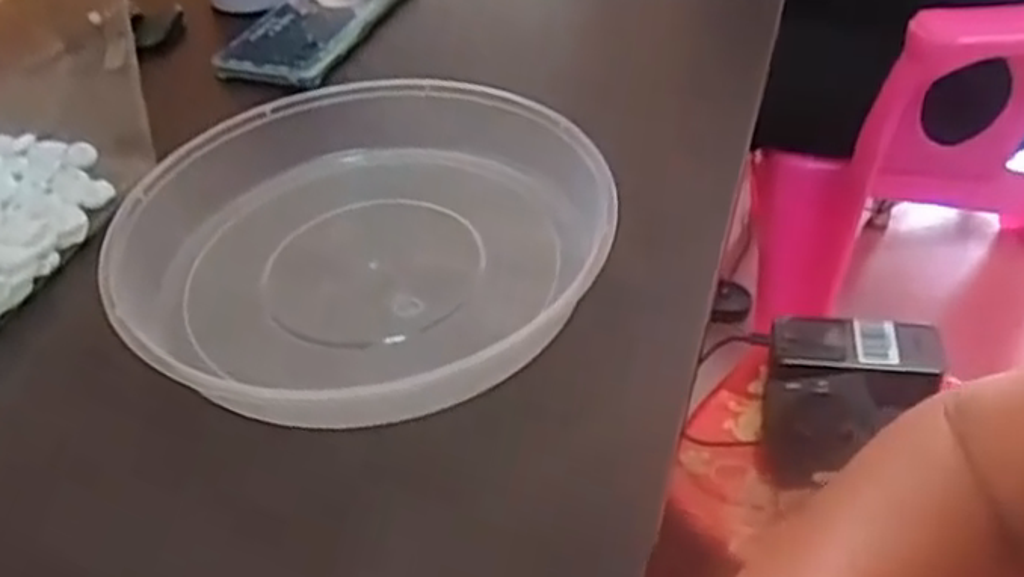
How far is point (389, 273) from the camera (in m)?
0.460
